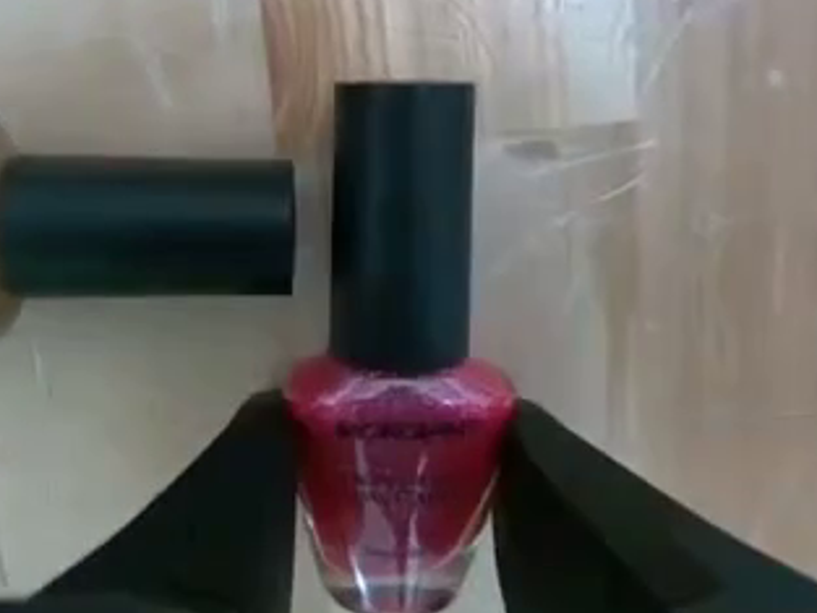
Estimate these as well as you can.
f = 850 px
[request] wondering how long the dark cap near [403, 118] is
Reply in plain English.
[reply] It measures roughly 29 millimetres.
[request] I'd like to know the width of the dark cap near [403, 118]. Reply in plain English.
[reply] Around 14 millimetres, I'd say.
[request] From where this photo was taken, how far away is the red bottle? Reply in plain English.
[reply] Approximately 88 millimetres.
